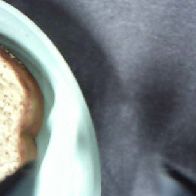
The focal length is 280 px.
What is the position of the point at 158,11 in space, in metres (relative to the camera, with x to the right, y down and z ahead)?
(0.030, -0.042, 0.143)

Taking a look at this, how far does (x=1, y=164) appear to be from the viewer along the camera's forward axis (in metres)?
0.151

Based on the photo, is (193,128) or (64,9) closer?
(193,128)

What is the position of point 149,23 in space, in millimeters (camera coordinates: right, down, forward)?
(26, -37, 145)

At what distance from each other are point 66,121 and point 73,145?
0.53 inches

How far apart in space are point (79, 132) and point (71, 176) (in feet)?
0.087

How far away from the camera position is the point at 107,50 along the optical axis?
0.500 feet

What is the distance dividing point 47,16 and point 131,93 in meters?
0.067

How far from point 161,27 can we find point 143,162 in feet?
0.224

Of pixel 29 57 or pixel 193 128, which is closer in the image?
pixel 193 128

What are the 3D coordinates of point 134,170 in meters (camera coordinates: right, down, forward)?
(0.019, 0.038, 0.146)

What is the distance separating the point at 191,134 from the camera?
0.136m

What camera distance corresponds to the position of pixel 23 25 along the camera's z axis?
0.143m

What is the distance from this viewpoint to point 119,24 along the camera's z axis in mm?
150

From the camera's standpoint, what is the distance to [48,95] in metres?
0.159

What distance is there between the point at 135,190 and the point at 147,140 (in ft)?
0.088

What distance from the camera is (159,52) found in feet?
0.468

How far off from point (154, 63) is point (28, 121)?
2.81 inches

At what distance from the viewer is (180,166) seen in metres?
0.138

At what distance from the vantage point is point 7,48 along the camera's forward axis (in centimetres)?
16.6
